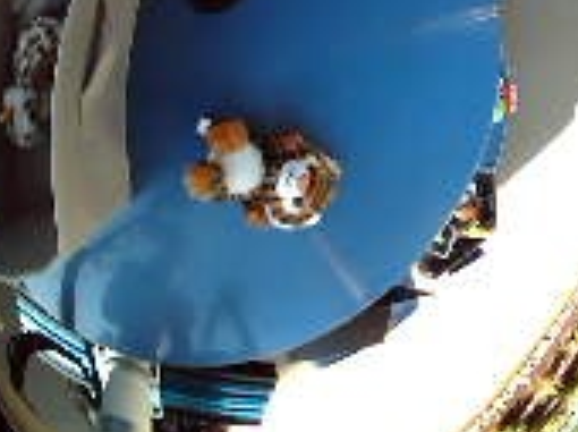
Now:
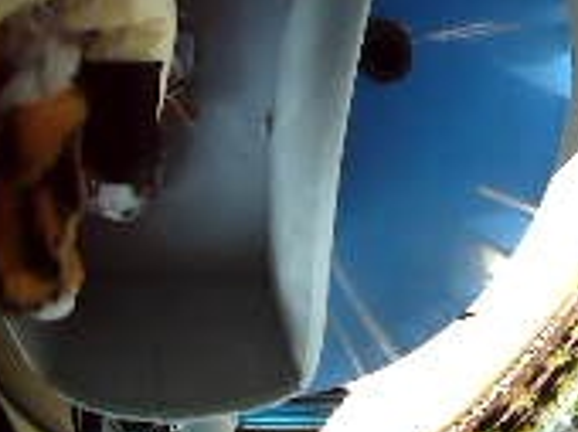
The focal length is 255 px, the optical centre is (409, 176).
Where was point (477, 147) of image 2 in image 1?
[353, 71]
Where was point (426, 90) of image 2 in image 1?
[268, 13]
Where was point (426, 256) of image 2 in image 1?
hidden
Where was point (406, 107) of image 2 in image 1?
[244, 32]
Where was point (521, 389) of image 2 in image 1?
[544, 377]
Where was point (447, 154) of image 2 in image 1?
[307, 78]
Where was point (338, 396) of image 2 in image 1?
[264, 380]
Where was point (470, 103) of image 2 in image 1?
[333, 23]
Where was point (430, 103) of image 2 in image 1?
[274, 26]
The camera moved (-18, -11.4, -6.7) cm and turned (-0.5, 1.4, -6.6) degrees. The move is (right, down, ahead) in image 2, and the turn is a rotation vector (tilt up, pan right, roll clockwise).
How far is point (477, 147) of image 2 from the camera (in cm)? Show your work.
In image 1: (353, 71)
Lens distortion: too large to triangulate
Depth ≈ 40.5 cm
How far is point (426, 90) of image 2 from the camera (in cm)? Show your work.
In image 1: (268, 13)
Lens distortion: too large to triangulate
Depth ≈ 32.0 cm
